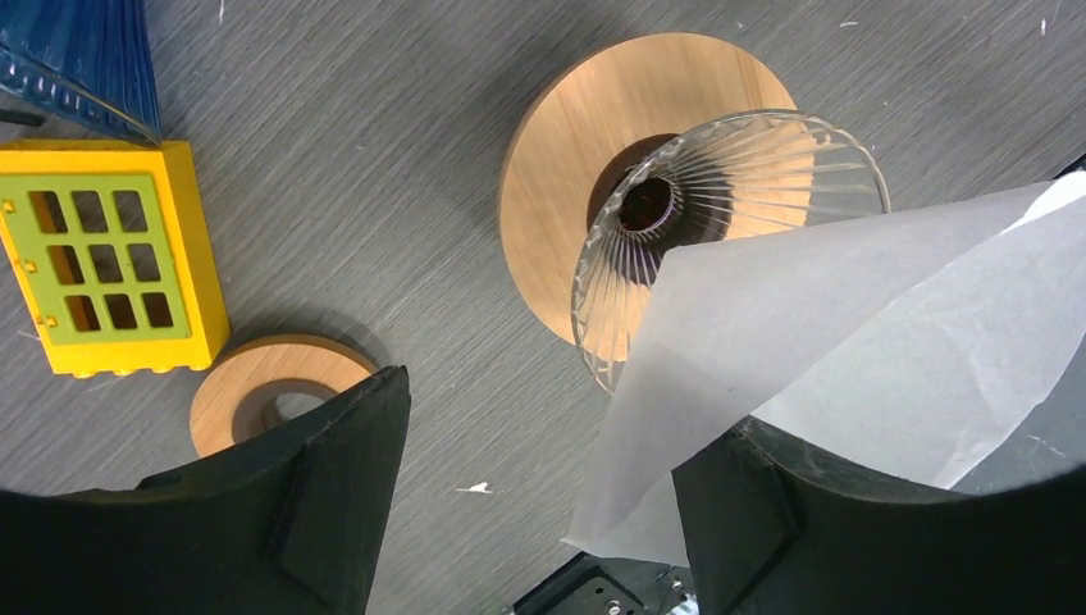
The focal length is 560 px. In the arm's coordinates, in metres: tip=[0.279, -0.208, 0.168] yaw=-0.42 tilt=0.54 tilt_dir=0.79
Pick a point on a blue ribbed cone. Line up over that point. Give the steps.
Blue ribbed cone: pixel (73, 41)
Spot straight below the gripper: (476, 239)
Gap right in the picture: about -0.132 m
Gap up in the picture: about 0.087 m
Picture right, in the arm's axes = (cos(yaw), sin(yaw)) = (cos(-0.42), sin(-0.42)) = (0.913, -0.408)
Picture up, in the arm's axes = (-sin(yaw), cos(yaw)) = (0.408, 0.913)
Move = gap right * picture right + gap up * picture up = -0.132 * (0.913, -0.408) + 0.087 * (0.408, 0.913) = (-0.085, 0.133) m
Target = tip + move = (0.279, -0.208) + (-0.085, 0.133) = (0.194, -0.075) m
Length of the move = sqrt((-0.085)^2 + 0.133^2) = 0.158 m
Lined up to begin with (within 0.02 m)? 0.158 >= 0.02, so no
